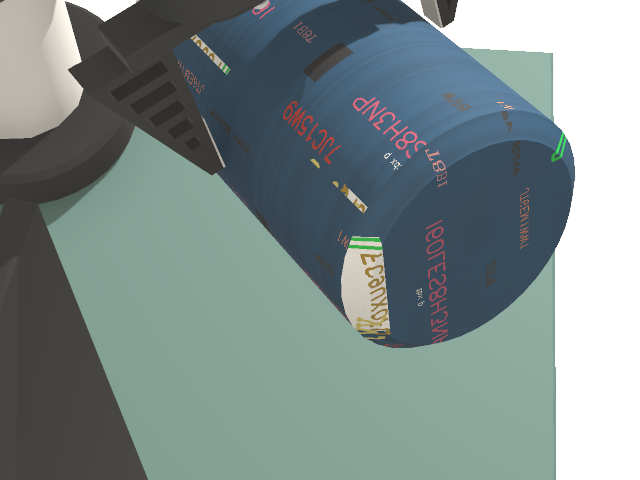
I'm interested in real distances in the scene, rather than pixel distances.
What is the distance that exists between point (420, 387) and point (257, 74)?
408 millimetres

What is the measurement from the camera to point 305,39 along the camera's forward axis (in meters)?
0.405

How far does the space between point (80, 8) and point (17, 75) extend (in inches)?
4.58

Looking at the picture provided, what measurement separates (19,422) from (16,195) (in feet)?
1.615

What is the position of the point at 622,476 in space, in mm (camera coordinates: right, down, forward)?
(379, 296, 1695)

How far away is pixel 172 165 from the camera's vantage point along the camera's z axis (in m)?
0.853

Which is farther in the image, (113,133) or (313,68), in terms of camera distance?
(113,133)

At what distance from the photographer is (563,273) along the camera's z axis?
1.823 meters

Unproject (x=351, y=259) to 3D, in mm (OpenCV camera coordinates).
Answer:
(9, 5, 373)

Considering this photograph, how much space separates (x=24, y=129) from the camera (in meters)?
0.813

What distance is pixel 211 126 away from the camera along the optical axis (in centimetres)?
42.7

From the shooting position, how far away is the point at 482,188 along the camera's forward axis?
0.378 metres

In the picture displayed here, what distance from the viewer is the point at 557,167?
0.391m

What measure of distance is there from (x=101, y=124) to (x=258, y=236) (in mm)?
118

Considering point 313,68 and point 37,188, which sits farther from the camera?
point 37,188

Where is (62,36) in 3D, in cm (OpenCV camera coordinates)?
(-14.8, -11.7, 77.7)

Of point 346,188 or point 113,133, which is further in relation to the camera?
point 113,133

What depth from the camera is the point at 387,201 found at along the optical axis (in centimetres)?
36.6

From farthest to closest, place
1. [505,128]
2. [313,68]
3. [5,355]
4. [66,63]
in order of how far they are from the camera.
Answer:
[66,63], [313,68], [505,128], [5,355]

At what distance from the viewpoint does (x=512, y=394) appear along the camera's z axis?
0.783 m

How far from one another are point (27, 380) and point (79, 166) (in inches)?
18.96

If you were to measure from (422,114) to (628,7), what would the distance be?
1.733 m

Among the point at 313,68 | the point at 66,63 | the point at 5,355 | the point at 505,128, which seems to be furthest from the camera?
the point at 66,63
